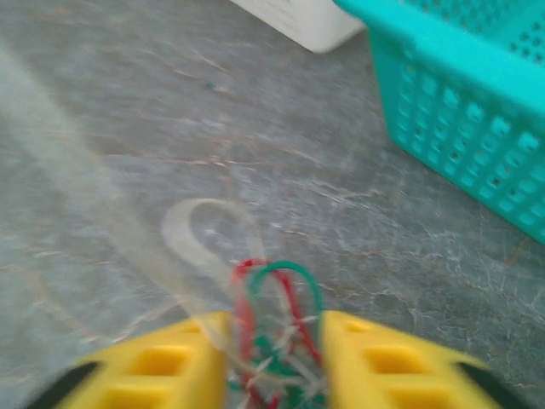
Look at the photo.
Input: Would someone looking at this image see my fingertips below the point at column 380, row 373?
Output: no
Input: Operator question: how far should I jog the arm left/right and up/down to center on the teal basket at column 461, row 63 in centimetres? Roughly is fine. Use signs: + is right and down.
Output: (5, -7)
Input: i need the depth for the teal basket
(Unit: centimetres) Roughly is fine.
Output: 10
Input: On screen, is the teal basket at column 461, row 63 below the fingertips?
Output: no
